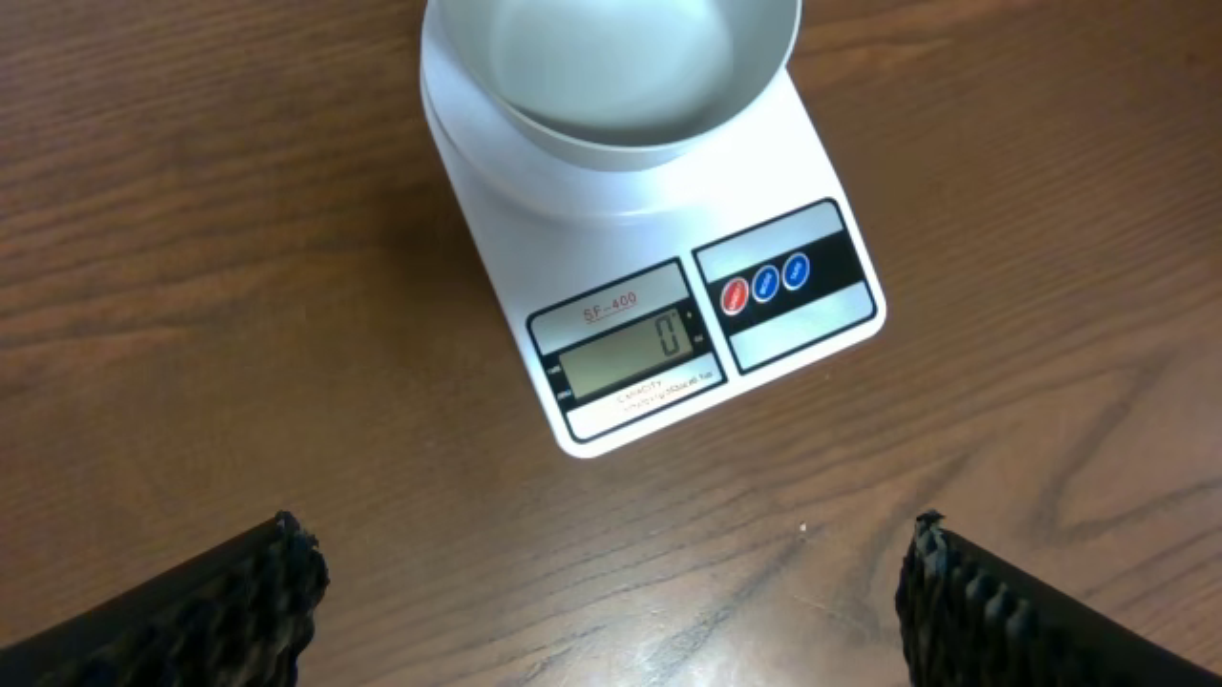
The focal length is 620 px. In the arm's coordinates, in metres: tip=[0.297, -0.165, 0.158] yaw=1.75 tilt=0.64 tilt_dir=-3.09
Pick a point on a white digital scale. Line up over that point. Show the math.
White digital scale: at (684, 279)
Spot straight below the gripper: (572, 493)
Error right in the picture ≈ 0.043 m
Error up in the picture ≈ 0.087 m
Picture right, in the arm's axes = (cos(yaw), sin(yaw)) = (cos(1.75), sin(1.75)) = (-0.178, 0.984)
Picture up, in the arm's axes = (-sin(yaw), cos(yaw)) = (-0.984, -0.178)
Move = error right * picture right + error up * picture up = 0.043 * (-0.178, 0.984) + 0.087 * (-0.984, -0.178) = (-0.093, 0.027) m
New position = tip + move = (0.297, -0.165) + (-0.093, 0.027) = (0.204, -0.138) m
Distance to move = sqrt((-0.093)^2 + 0.027^2) = 0.097 m
Lined up before the move (within 0.02 m)? 0.097 >= 0.02, so no
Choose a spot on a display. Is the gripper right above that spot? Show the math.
Display: at (652, 344)
Spot straight below the gripper: (572, 493)
Error right in the picture ≈ 0.030 m
Error up in the picture ≈ 0.060 m
Picture right, in the arm's axes = (cos(yaw), sin(yaw)) = (cos(1.75), sin(1.75)) = (-0.178, 0.984)
Picture up, in the arm's axes = (-sin(yaw), cos(yaw)) = (-0.984, -0.178)
Move = error right * picture right + error up * picture up = 0.030 * (-0.178, 0.984) + 0.060 * (-0.984, -0.178) = (-0.064, 0.019) m
New position = tip + move = (0.297, -0.165) + (-0.064, 0.019) = (0.233, -0.146) m
Distance to move = sqrt((-0.064)^2 + 0.019^2) = 0.067 m
Lined up (within 0.02 m)? 0.067 >= 0.02, so no
